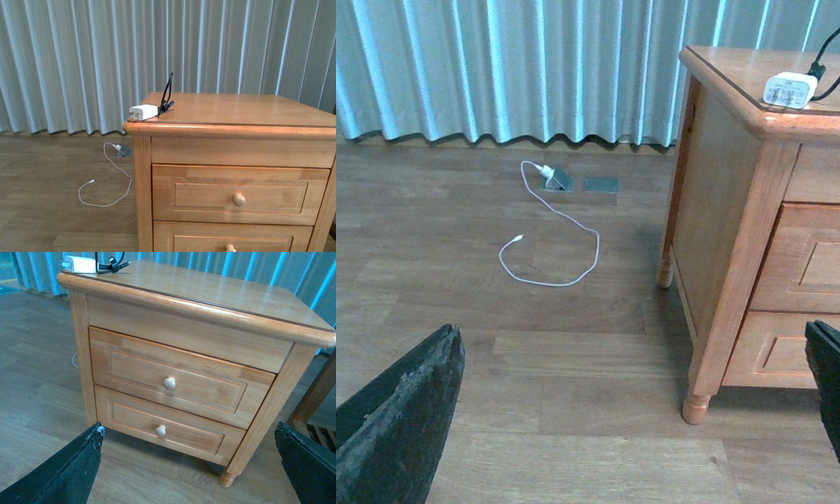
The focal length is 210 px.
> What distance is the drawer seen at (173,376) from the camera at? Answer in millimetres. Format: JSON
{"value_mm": 431}
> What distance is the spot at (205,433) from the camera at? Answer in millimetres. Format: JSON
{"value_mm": 501}
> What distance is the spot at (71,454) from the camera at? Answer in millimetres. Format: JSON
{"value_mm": 74}
